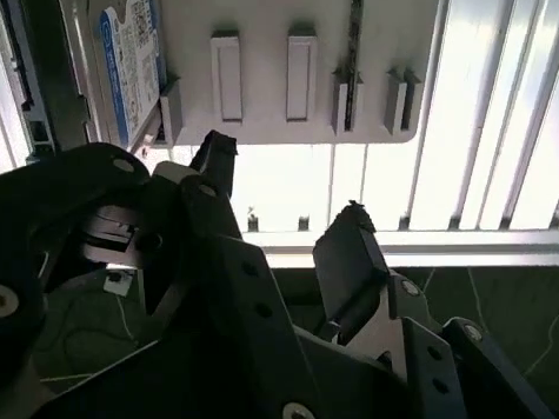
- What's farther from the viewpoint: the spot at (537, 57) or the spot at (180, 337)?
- I'd go with the spot at (537, 57).
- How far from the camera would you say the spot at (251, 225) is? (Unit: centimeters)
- I'd say 37.1 centimetres.
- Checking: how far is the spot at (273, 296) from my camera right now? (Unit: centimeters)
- The spot at (273, 296) sits about 8.5 centimetres away.
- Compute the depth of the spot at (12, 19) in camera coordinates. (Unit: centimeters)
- The depth is 14.4 centimetres.
